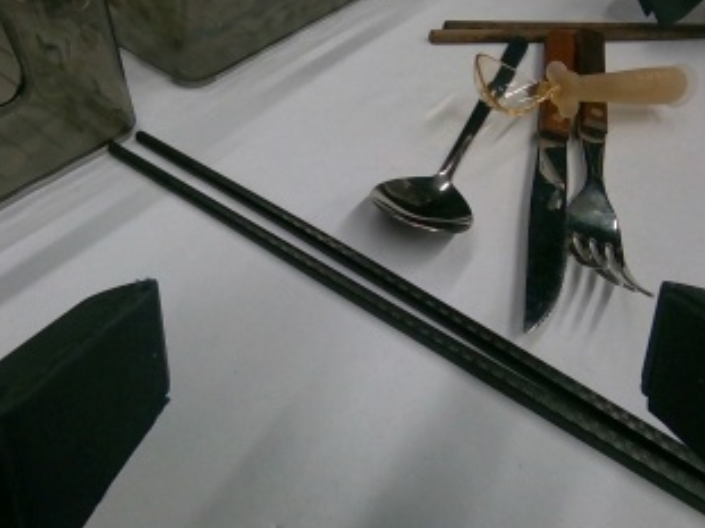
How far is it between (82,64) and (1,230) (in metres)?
0.059

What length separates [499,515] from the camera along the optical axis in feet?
0.410

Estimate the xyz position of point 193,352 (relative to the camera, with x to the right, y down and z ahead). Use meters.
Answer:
(-0.045, 0.025, 0.142)

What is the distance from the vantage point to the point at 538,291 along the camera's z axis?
0.533ft

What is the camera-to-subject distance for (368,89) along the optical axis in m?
0.229

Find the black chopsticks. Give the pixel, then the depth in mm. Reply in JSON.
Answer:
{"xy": [425, 322], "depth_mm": 155}

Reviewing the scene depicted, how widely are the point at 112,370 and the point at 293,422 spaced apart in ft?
0.232

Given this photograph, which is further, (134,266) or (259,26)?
(259,26)

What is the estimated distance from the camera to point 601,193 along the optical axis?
199 mm

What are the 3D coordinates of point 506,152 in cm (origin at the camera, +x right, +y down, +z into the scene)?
(6.8, -4.9, 21.5)

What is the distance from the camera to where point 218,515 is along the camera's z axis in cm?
11.7

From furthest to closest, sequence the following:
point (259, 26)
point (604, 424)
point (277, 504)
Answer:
1. point (259, 26)
2. point (604, 424)
3. point (277, 504)

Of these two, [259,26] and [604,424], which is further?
[259,26]

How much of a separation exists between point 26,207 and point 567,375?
0.184 meters

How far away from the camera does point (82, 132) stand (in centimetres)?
17.1

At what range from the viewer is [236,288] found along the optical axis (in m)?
0.156

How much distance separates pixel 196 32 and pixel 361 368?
149mm

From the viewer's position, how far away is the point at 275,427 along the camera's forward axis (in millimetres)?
132
